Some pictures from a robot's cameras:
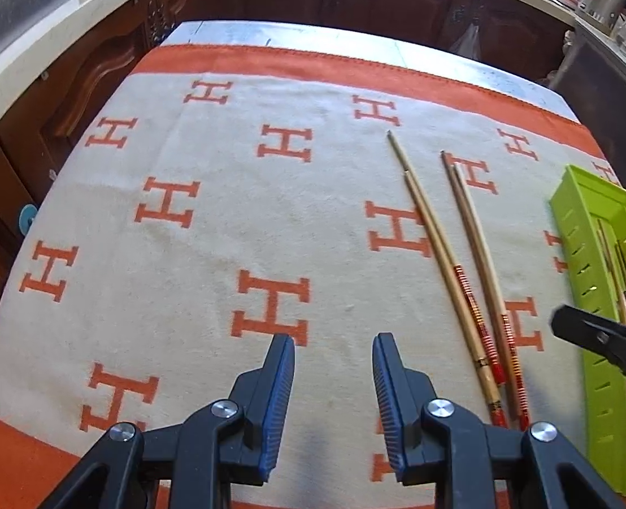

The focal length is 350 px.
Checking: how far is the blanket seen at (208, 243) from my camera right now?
0.229 metres
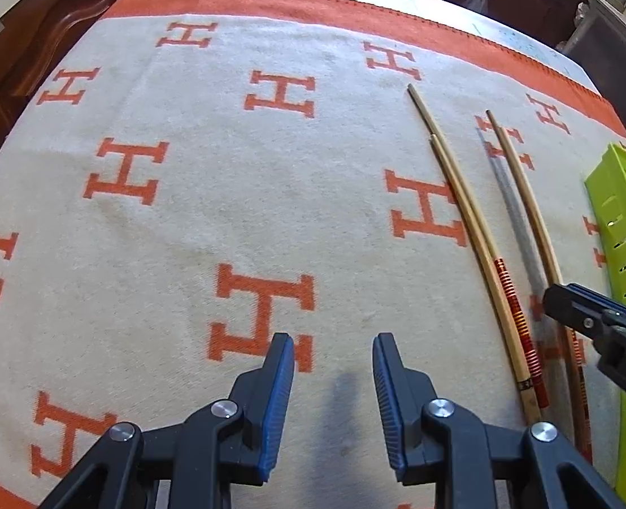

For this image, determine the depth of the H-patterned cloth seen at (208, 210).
0.170 metres
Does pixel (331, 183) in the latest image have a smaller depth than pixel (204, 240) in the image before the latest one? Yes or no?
yes
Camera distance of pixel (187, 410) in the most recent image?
0.130 metres
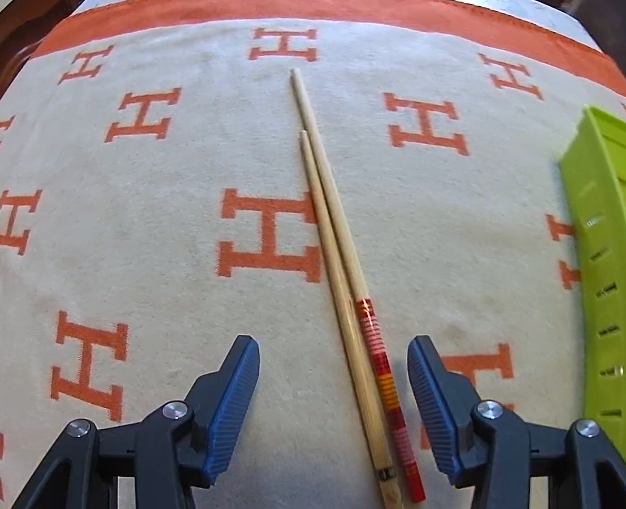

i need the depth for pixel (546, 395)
0.128 metres
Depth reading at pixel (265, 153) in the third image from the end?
0.278 metres
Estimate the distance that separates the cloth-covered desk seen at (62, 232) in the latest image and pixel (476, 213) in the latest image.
0.224 metres
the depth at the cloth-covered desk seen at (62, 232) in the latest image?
0.157 metres
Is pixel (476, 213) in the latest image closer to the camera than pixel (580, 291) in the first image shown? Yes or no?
yes
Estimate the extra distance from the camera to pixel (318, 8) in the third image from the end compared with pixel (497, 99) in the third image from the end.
0.412 metres
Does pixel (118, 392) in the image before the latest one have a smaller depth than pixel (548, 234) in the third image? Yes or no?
yes
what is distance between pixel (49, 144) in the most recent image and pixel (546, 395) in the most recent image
0.332 metres
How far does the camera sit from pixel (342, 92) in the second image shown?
0.222 metres
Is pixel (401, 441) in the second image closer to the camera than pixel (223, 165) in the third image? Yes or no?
yes
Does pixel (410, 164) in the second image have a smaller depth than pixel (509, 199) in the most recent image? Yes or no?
no
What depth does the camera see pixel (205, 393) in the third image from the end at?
0.179 metres
